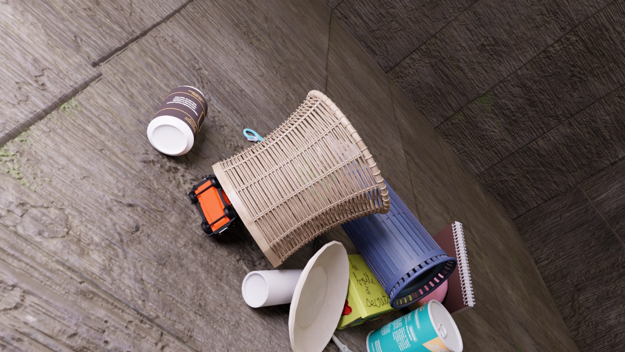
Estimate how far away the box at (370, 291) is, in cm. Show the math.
Opposite edges: (356, 254), (356, 325)
Physical size ≈ 14.2 cm
Size in pixels = 325 - 254 = 71 px
Focal length ≈ 450 px
Depth = focal length * physical size / size in pixels = 450 * 14.2 / 71 = 90.0 cm
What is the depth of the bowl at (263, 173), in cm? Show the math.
Opposite edges: (231, 181), (292, 149)
Physical size ≈ 12.7 cm
Size in pixels = sqrt((292 - 231)^2 + (181 - 149)^2) = 69 px
Depth = focal length * physical size / size in pixels = 450 * 12.7 / 69 = 82.8 cm
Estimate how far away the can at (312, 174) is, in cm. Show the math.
Opposite edges: (308, 147), (324, 206)
Physical size ≈ 13.3 cm
Size in pixels = sqrt((324 - 308)^2 + (206 - 147)^2) = 61 px
Depth = focal length * physical size / size in pixels = 450 * 13.3 / 61 = 98.1 cm
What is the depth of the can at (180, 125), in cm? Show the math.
Opposite edges: (199, 90), (159, 151)
Physical size ≈ 12.0 cm
Size in pixels = sqrt((199 - 159)^2 + (151 - 90)^2) = 73 px
Depth = focal length * physical size / size in pixels = 450 * 12.0 / 73 = 74.0 cm
